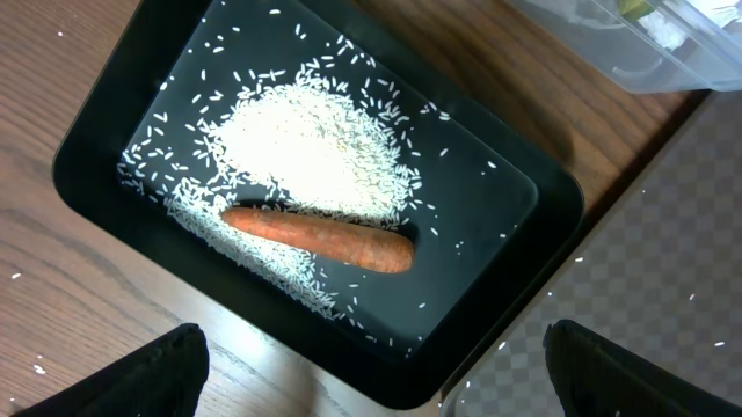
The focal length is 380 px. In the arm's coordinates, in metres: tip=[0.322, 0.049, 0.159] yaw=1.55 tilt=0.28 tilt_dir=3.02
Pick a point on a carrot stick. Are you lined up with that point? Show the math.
Carrot stick: at (375, 249)
Going straight down, the gripper lands at: (366, 215)
Error right in the picture ≈ 0.005 m
Error up in the picture ≈ -0.019 m
Picture right, in the arm's axes = (cos(yaw), sin(yaw)) = (cos(1.55), sin(1.55)) = (0.021, 1.000)
Picture up, in the arm's axes = (-sin(yaw), cos(yaw)) = (-1.000, 0.021)
Move = error right * picture right + error up * picture up = 0.005 * (0.021, 1.000) + (-0.019) * (-1.000, 0.021) = (0.019, 0.005) m
Goal = tip + move = (0.322, 0.049) + (0.019, 0.005) = (0.341, 0.054) m
Distance to move = sqrt(0.019^2 + 0.005^2) = 0.01965 m
Lined up (within 0.02 m)? 0.01965 < 0.02, so yes
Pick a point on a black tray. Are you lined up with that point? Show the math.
Black tray: at (516, 200)
Going straight down, the gripper lands at: (366, 215)
Error right in the picture ≈ 0.103 m
Error up in the picture ≈ 0.010 m
Picture right, in the arm's axes = (cos(yaw), sin(yaw)) = (cos(1.55), sin(1.55)) = (0.021, 1.000)
Picture up, in the arm's axes = (-sin(yaw), cos(yaw)) = (-1.000, 0.021)
Move = error right * picture right + error up * picture up = 0.103 * (0.021, 1.000) + 0.010 * (-1.000, 0.021) = (-0.008, 0.103) m
Goal = tip + move = (0.322, 0.049) + (-0.008, 0.103) = (0.314, 0.152) m
Distance to move = sqrt((-0.008)^2 + 0.103^2) = 0.103 m
Lined up (within 0.02 m)? 0.103 >= 0.02, so no
